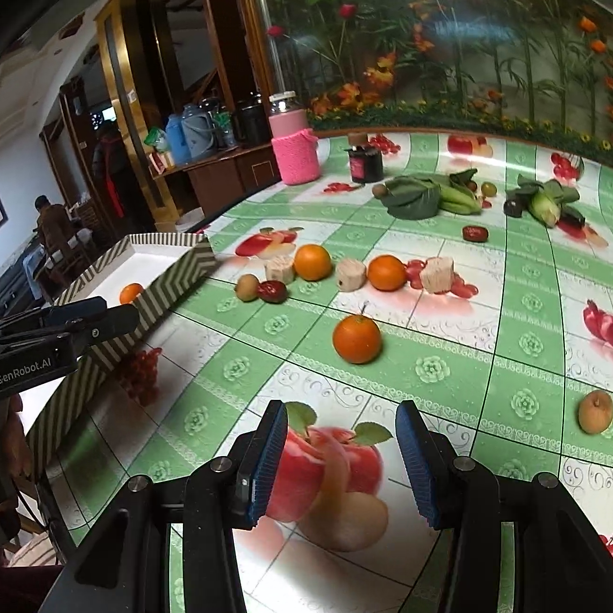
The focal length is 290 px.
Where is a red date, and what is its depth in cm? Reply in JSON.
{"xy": [272, 291], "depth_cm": 24.6}
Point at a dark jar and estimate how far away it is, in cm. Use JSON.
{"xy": [365, 163], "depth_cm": 42.1}
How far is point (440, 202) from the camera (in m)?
0.327
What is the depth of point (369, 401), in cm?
17.4
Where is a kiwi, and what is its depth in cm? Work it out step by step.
Position in the image: (246, 286)
Opposite edges: (245, 302), (247, 273)
Size in pixels = sqrt((247 - 245)**2 + (302 - 273)**2) = 29 px
Actual size ~ 2.6 cm
Distance from the camera = focal length * actual size / size in pixels = 290 * 2.6 / 29 = 26.0 cm
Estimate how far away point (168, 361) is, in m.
0.223
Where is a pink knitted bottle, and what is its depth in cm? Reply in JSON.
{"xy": [293, 142], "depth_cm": 43.0}
